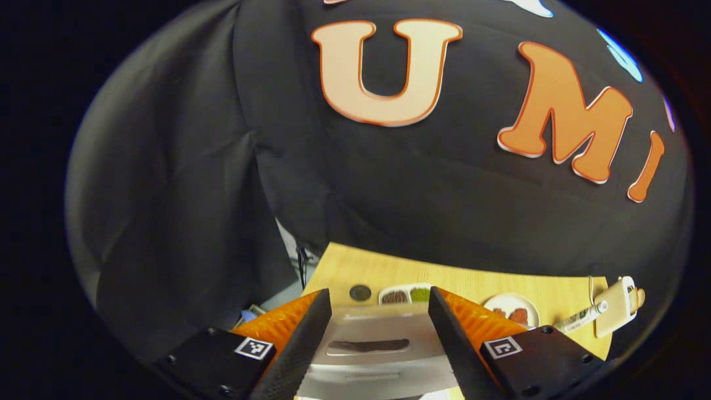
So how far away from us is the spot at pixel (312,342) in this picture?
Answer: About 9.4 cm.
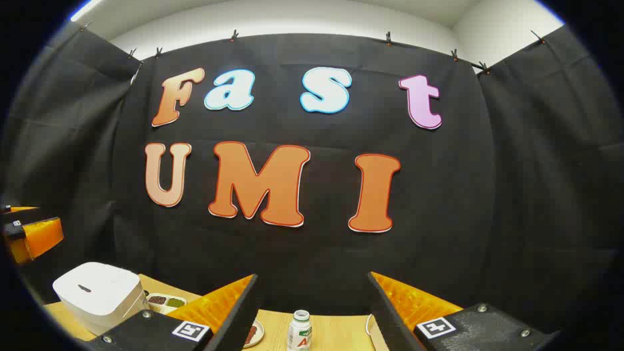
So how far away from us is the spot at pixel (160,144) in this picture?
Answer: About 77.7 cm.
